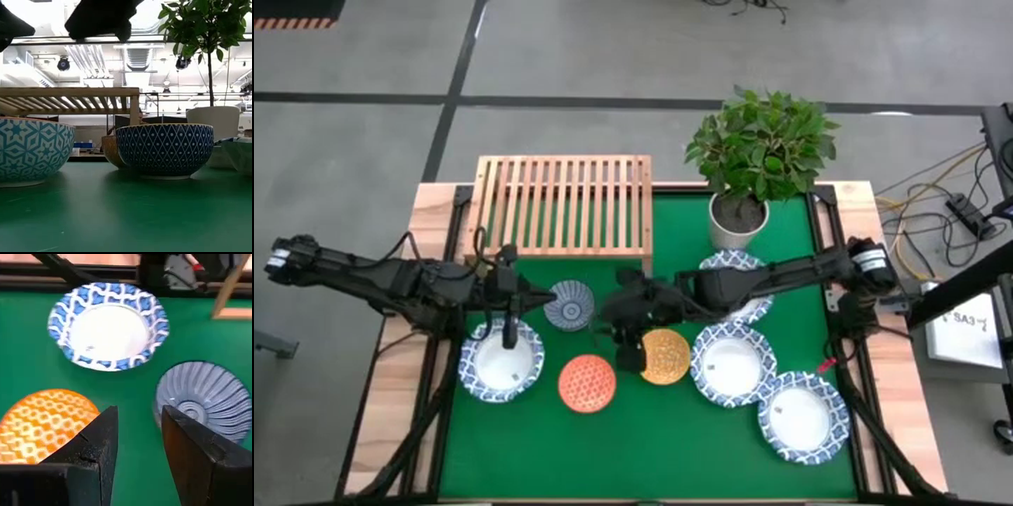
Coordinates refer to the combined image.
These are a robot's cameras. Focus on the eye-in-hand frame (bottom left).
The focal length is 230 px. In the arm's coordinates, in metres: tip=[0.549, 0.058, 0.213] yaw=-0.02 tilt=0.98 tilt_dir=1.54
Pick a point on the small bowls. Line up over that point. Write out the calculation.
Small bowls: at (209, 399)
Going straight down, the gripper lands at: (128, 491)
Error right in the image: about 0.112 m
Error up in the image: about 0.112 m
Image right, in the arm's axes = (cos(yaw), sin(yaw)) = (cos(-0.02), sin(-0.02)) = (1.000, -0.020)
Image up, in the arm's axes = (-sin(yaw), cos(yaw)) = (0.020, 1.000)
Move = error right * image right + error up * image up = 0.112 * (1.000, -0.020) + 0.112 * (0.020, 1.000) = (0.114, 0.110) m
New position = tip + move = (0.549, 0.058) + (0.114, 0.110) = (0.663, 0.168) m
Distance to move = sqrt(0.114^2 + 0.110^2) = 0.158 m
Lined up already (within 0.02 m)? 0.158 >= 0.02, so no
